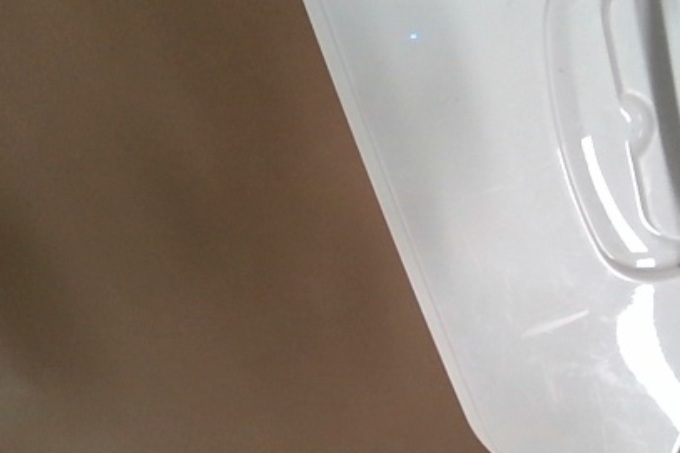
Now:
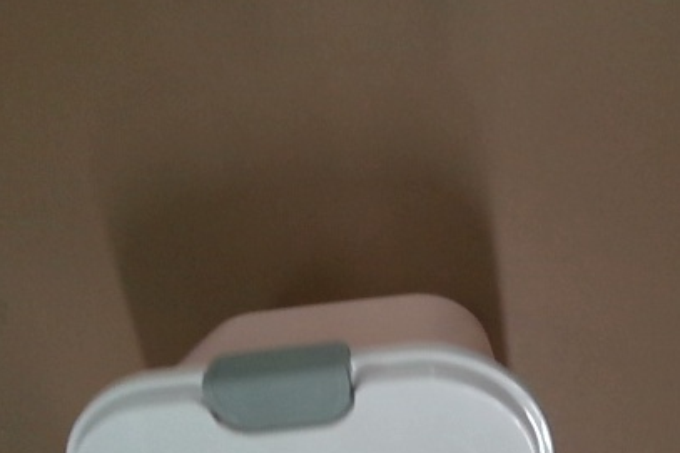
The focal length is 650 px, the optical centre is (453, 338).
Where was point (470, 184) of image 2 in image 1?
out of view
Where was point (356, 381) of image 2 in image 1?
out of view
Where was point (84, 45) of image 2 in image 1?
out of view
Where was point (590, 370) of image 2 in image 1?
out of view
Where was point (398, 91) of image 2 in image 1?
out of view
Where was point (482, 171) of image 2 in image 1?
out of view
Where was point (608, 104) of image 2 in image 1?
out of view
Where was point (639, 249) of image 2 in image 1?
out of view
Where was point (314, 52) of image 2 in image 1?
out of view
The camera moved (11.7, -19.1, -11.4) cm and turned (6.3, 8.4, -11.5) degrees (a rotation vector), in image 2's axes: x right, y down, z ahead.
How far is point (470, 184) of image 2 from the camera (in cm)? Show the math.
Match in image 1: out of view, so can't triangulate
Depth ≈ 43.0 cm
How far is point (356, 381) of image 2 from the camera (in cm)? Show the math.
Match in image 1: out of view, so can't triangulate
Depth ≈ 30.7 cm
